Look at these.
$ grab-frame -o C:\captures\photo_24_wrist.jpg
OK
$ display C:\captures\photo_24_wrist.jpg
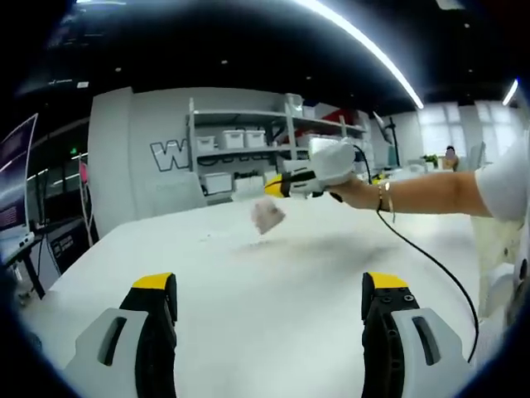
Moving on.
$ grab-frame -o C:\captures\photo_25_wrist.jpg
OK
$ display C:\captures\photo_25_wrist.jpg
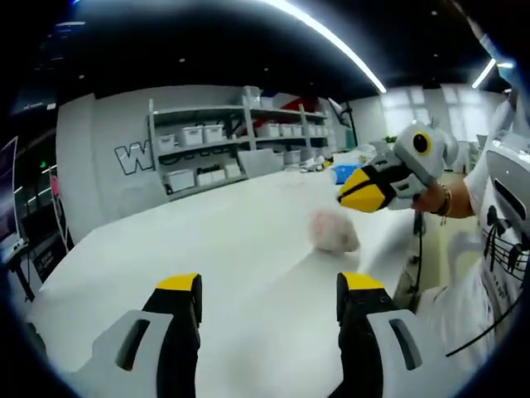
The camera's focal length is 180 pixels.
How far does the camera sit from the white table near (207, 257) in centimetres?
It's 30 centimetres away.
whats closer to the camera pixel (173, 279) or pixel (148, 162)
It's pixel (173, 279).
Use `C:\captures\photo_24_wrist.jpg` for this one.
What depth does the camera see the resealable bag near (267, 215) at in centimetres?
It's roughly 39 centimetres from the lens.
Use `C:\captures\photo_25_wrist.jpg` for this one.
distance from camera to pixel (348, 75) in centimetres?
Roughly 319 centimetres from the viewpoint.
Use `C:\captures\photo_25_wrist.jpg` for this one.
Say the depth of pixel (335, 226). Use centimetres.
Pixel (335, 226) sits about 22 centimetres away.
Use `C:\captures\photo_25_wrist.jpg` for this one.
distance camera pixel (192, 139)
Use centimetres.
Depth: 205 centimetres.
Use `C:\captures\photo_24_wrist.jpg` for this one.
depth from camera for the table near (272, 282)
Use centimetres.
Roughly 26 centimetres.
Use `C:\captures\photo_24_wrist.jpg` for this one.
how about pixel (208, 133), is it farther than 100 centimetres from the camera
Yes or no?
Yes.
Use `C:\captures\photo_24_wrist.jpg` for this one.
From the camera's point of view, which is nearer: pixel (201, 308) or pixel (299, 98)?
pixel (201, 308)
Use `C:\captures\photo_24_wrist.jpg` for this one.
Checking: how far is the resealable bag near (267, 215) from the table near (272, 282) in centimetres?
Around 17 centimetres.
